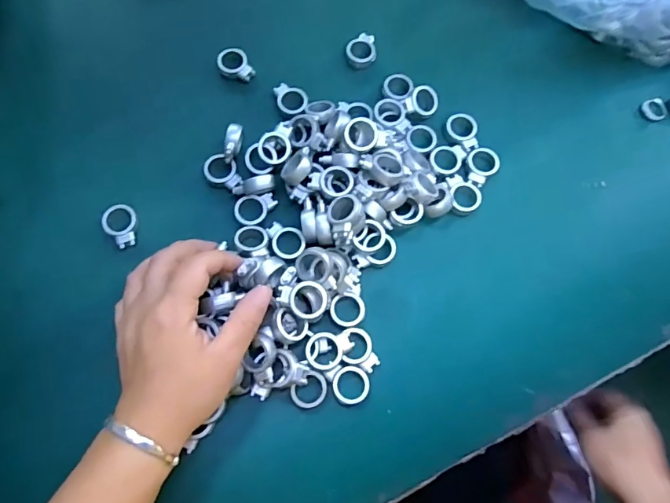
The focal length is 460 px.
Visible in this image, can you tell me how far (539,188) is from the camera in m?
0.40

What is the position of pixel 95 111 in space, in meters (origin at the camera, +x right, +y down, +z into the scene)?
(-0.203, -0.118, 0.382)

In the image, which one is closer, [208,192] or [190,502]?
[190,502]

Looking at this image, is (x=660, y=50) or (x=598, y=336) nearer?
(x=598, y=336)

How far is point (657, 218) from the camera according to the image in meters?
0.40

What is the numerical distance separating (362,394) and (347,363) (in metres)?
0.02

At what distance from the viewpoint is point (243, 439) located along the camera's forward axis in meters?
0.32

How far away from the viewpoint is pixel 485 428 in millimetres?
337

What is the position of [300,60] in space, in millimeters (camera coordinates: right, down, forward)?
(-32, -173, 419)

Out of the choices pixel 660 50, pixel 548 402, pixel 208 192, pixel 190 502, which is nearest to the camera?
pixel 190 502

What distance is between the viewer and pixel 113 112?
38.4 centimetres

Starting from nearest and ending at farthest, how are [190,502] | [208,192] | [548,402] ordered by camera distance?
[190,502] → [548,402] → [208,192]

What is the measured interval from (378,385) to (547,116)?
0.906 feet

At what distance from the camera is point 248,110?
402 millimetres

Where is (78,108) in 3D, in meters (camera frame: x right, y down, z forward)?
(-0.218, -0.122, 0.382)

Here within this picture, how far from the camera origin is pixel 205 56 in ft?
1.37

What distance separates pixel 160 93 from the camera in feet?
1.31

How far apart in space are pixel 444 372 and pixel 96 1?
459mm

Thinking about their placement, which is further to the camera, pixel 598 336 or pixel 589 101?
pixel 589 101

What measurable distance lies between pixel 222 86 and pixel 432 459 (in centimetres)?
34.6

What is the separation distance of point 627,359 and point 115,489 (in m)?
0.36

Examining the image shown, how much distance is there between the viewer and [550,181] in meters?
0.40

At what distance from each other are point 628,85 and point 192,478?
1.630 feet
